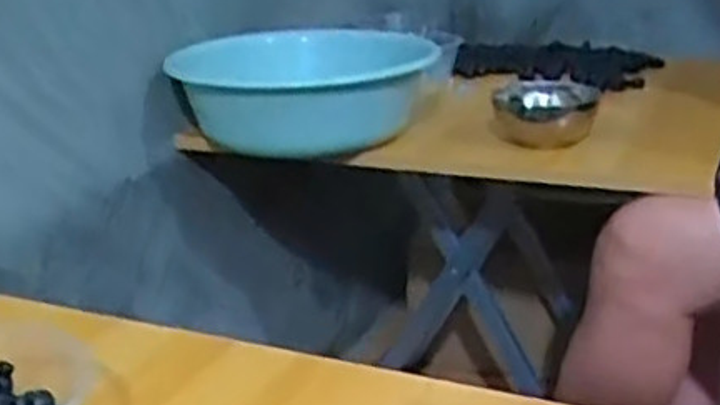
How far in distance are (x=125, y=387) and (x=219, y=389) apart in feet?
0.188

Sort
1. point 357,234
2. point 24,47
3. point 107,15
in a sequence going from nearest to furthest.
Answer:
point 24,47 → point 107,15 → point 357,234

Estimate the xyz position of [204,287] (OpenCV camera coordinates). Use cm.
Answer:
(-18.5, 10.1, 113.1)

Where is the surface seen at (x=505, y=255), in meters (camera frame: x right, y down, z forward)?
(0.191, 0.070, 1.275)

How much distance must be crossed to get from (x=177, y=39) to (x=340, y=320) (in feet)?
1.605

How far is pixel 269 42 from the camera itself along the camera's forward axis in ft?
3.323

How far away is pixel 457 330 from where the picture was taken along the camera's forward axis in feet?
4.482

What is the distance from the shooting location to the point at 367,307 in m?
1.374

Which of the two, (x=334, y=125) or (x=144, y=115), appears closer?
(x=334, y=125)

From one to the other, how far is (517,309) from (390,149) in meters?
0.466

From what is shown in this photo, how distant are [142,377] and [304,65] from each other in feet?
1.745

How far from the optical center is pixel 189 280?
1105 mm

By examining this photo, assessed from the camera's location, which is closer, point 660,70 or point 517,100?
point 517,100

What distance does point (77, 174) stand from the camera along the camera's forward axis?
0.906 metres

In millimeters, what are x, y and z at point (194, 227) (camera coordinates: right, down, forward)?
(-189, 28, 1087)

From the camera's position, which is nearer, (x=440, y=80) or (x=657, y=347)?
(x=657, y=347)

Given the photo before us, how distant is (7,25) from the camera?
802mm

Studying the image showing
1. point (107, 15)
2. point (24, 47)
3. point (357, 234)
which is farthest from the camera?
point (357, 234)

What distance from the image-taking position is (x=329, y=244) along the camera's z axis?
4.435ft

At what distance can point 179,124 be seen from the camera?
1008 millimetres

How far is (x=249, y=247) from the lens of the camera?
118.1cm

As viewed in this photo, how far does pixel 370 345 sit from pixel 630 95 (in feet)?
1.711

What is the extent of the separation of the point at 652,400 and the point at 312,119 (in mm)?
414
